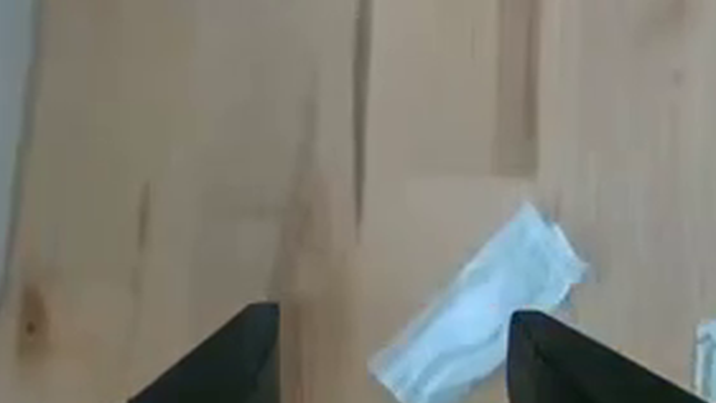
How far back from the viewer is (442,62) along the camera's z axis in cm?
22.9

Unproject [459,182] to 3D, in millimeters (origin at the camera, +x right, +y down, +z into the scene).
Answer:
(27, -5, 223)

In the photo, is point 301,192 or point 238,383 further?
point 301,192

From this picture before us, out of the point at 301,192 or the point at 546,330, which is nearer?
the point at 546,330

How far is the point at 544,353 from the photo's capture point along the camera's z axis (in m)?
0.093

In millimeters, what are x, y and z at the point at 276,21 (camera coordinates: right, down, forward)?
(-24, -52, 237)

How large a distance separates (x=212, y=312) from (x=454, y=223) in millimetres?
70

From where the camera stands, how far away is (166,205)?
0.232m

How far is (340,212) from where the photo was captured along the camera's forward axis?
0.225 metres

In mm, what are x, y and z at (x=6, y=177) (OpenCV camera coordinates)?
(-93, -6, 214)

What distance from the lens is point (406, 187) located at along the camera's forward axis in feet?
0.734

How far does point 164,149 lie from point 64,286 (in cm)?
4.8

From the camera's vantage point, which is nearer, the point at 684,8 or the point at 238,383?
the point at 238,383

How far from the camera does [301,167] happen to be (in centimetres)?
22.9

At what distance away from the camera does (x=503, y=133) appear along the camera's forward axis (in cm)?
22.4

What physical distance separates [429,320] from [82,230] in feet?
0.330

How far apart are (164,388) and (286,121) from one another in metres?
0.158

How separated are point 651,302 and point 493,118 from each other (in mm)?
63

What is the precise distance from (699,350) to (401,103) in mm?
99

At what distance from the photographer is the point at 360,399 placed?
0.216 meters

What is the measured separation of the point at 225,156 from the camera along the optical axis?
0.232 m
